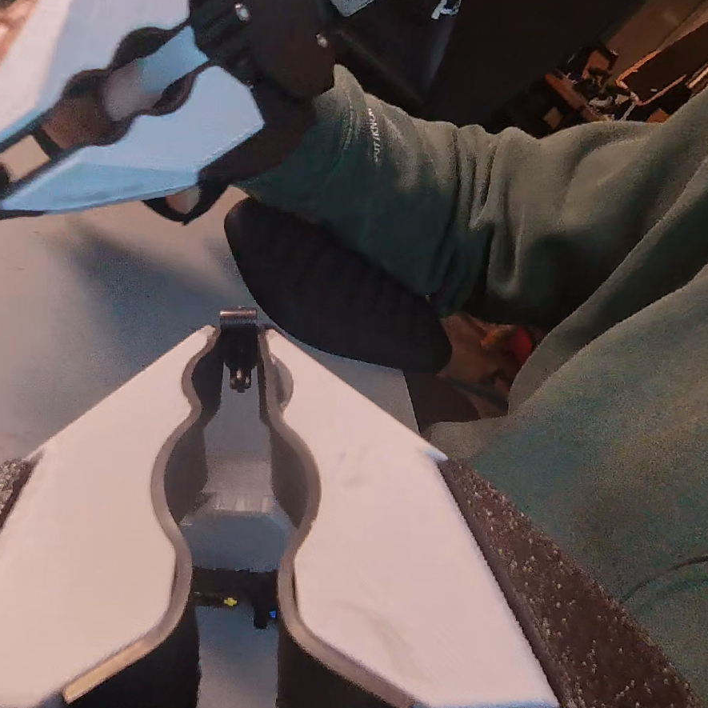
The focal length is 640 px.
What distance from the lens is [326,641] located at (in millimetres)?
69

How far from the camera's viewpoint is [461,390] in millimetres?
496

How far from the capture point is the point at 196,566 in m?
0.20

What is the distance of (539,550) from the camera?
3.34 inches

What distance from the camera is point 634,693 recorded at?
68mm

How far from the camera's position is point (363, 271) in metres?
0.46

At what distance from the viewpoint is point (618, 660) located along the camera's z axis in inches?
2.82
